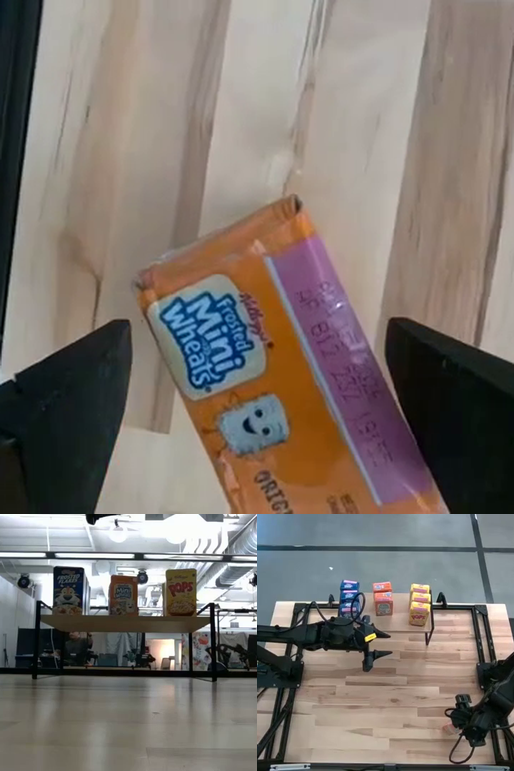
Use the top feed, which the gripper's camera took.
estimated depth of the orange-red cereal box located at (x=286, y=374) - 9.4 cm
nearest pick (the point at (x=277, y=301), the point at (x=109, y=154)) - The point at (x=277, y=301)
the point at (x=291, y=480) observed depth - 9.5 cm
